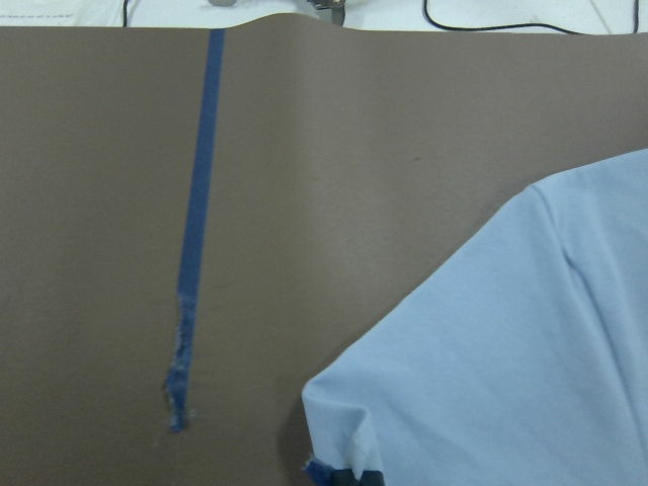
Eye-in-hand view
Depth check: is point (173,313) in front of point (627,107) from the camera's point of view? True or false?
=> true
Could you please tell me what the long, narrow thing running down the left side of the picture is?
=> A strip of blue tape
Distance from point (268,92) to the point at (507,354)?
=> 20.2 cm
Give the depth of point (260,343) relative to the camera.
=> 21.2 cm
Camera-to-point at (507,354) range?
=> 21.5 cm
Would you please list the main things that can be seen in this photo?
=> Light blue cloth, blue tape, brown surface, black cables, gripper tips
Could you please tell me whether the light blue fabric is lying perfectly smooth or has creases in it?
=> The light blue fabric has some creases in it.
